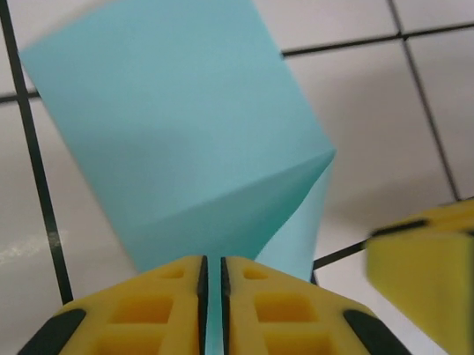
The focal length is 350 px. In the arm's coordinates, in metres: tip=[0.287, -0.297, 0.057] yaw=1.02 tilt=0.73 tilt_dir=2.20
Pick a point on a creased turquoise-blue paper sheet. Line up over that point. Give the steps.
Creased turquoise-blue paper sheet: pixel (192, 134)
Spot straight below the gripper: (173, 253)
Error right in the image ≈ 0.007 m
Error up in the image ≈ 0.050 m
Image right, in the arm's axes = (cos(yaw), sin(yaw)) = (cos(1.02), sin(1.02)) = (0.523, 0.852)
Image up, in the arm's axes = (-sin(yaw), cos(yaw)) = (-0.852, 0.523)
Move = error right × image right + error up × image up = 0.007 × (0.523, 0.852) + 0.050 × (-0.852, 0.523) = (-0.039, 0.032) m
Target = tip + move = (0.287, -0.297) + (-0.039, 0.032) = (0.248, -0.265) m
Distance to move = √((-0.039)² + 0.032²) = 0.050 m
Lined up already (within 0.02 m)? 0.050 ≥ 0.02, so no
